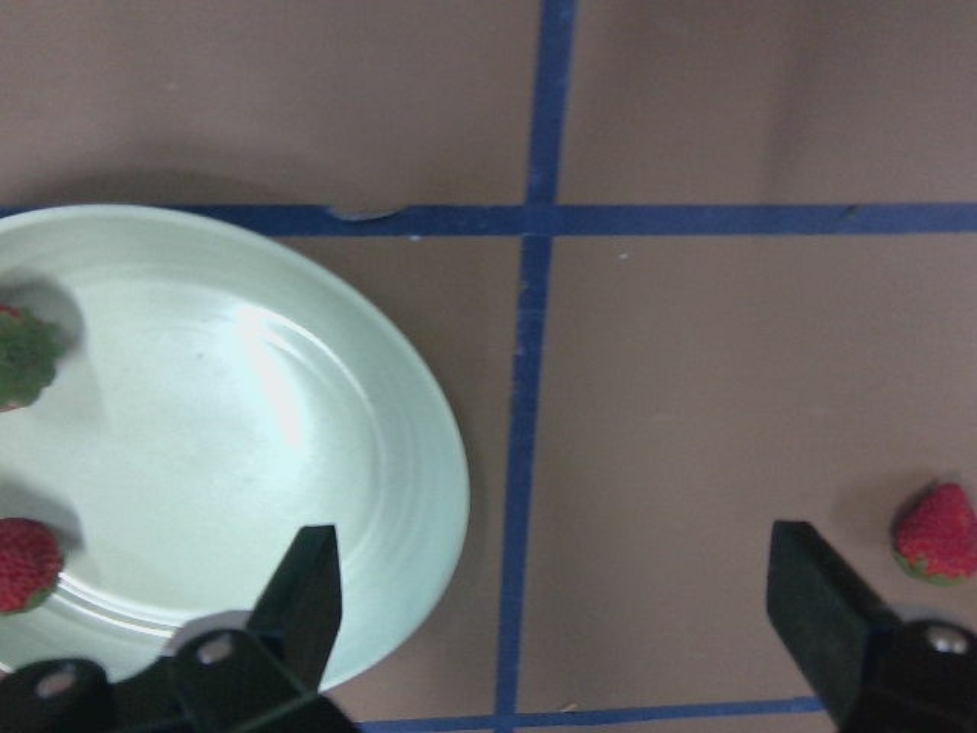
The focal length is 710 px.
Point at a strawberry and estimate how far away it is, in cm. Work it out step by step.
Pixel: (32, 561)
Edge pixels: (31, 519), (31, 608)
Apparent size = 608 - 519 = 89 px
True size ~ 2.9 cm
Distance from the camera = focal length * true size / apparent size = 710 * 2.9 / 89 = 23.1 cm
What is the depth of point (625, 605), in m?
0.30
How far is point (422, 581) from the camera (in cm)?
25.5
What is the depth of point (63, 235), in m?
0.19
